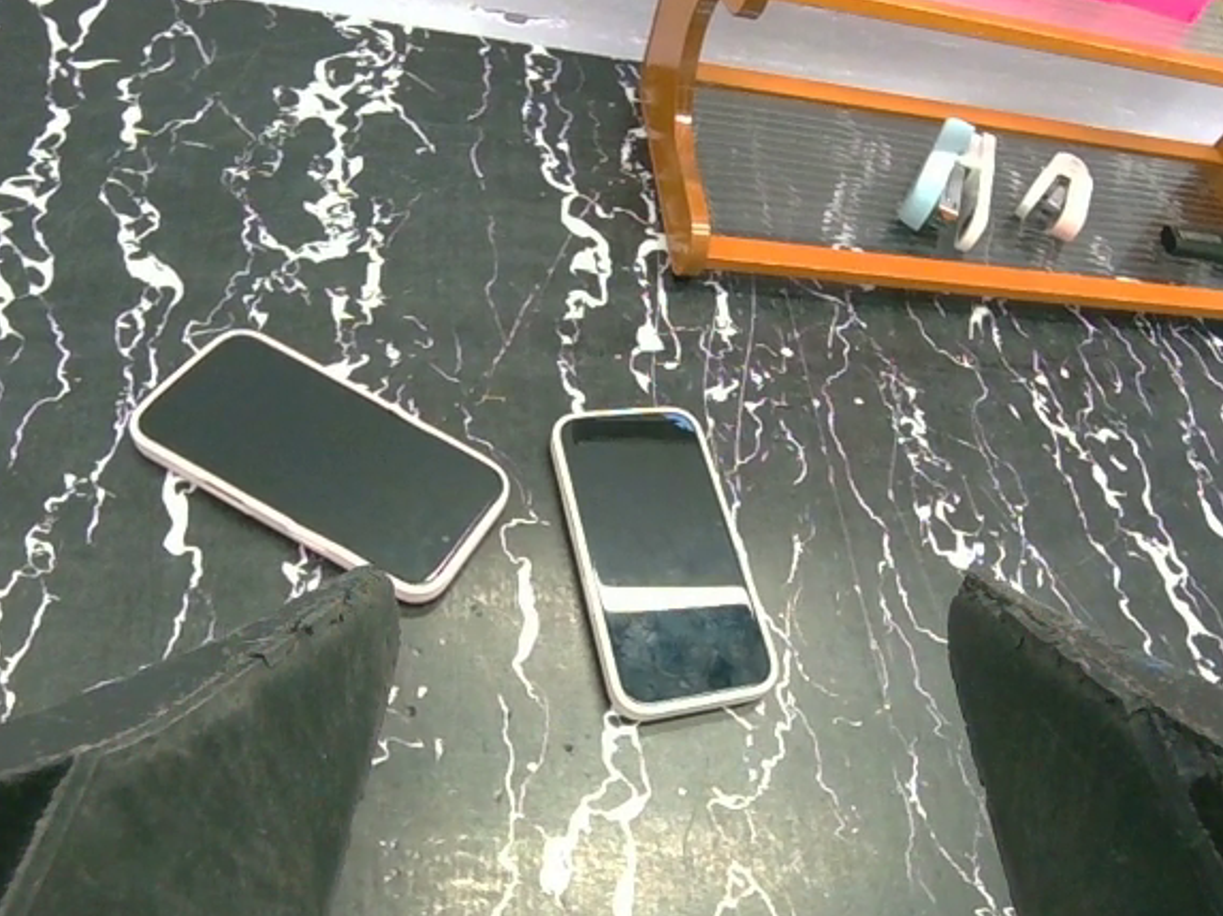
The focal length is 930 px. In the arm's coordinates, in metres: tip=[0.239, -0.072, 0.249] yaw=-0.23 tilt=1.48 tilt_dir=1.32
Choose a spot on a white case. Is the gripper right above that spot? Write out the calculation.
White case: at (485, 524)
Where the gripper would land: (502, 878)
Offset right in the image ≈ -0.024 m
Offset up in the image ≈ 0.143 m
Image right, in the arm's axes = (cos(yaw), sin(yaw)) = (cos(-0.23), sin(-0.23)) = (0.974, -0.228)
Image up, in the arm's axes = (-sin(yaw), cos(yaw)) = (0.228, 0.974)
Move = offset right × image right + offset up × image up = -0.024 × (0.974, -0.228) + 0.143 × (0.228, 0.974) = (0.009, 0.145) m
Goal = tip + move = (0.239, -0.072) + (0.009, 0.145) = (0.248, 0.073) m
Length of the move = √(0.009² + 0.145²) = 0.145 m
Lined up (within 0.02 m)? 0.145 ≥ 0.02, so no
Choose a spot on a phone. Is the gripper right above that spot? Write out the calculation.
Phone: at (259, 428)
Where the gripper would land: (502, 878)
Offset right in the image ≈ -0.126 m
Offset up in the image ≈ 0.173 m
Image right, in the arm's axes = (cos(yaw), sin(yaw)) = (cos(-0.23), sin(-0.23)) = (0.974, -0.228)
Image up, in the arm's axes = (-sin(yaw), cos(yaw)) = (0.228, 0.974)
Move = offset right × image right + offset up × image up = -0.126 × (0.974, -0.228) + 0.173 × (0.228, 0.974) = (-0.083, 0.197) m
Goal = tip + move = (0.239, -0.072) + (-0.083, 0.197) = (0.156, 0.125) m
Length of the move = √((-0.083)² + 0.197²) = 0.214 m
Lined up (within 0.02 m)? 0.214 ≥ 0.02, so no
